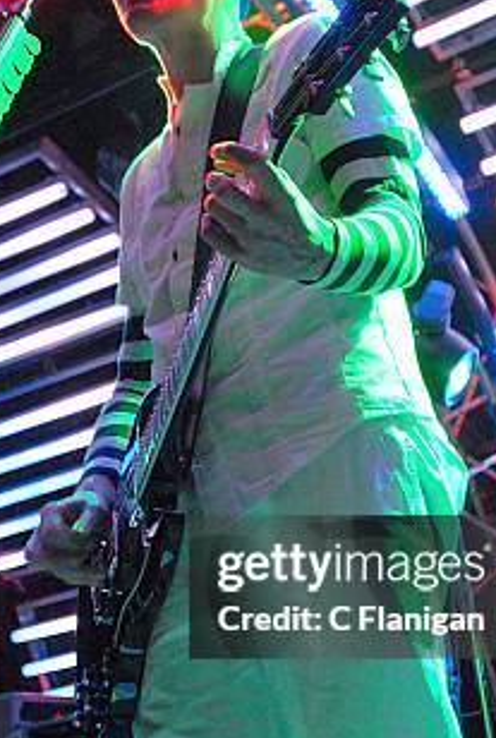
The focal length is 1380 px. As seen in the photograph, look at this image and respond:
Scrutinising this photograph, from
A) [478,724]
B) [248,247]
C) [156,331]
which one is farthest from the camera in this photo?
[478,724]

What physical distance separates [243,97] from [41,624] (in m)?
5.20

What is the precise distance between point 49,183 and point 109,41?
2.77ft

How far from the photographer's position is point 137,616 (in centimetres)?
184

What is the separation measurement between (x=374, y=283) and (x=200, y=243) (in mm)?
480

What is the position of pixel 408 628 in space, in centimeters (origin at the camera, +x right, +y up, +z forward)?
(19, -31, 163)

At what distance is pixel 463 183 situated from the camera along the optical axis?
5575mm

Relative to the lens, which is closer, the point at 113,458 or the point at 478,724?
the point at 113,458

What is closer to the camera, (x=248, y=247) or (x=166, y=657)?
(x=248, y=247)

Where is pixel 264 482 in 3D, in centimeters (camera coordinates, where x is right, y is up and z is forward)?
(2, -14, 176)

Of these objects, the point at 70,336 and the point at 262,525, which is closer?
the point at 262,525

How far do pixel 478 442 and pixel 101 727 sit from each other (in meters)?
4.32

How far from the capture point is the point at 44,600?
704 cm

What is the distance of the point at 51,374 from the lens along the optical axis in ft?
22.1

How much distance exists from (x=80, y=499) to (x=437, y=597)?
0.65 m

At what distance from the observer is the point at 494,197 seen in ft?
18.3

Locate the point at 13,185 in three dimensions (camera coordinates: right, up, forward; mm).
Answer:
(-1070, 836, 6307)

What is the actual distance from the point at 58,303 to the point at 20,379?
2.23 ft

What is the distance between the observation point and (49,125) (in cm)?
586

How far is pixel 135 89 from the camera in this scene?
5703mm

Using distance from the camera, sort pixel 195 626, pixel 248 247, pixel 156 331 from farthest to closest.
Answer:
pixel 156 331 → pixel 195 626 → pixel 248 247

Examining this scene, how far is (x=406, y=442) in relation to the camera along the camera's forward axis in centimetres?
173

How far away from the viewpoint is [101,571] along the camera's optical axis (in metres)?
2.02
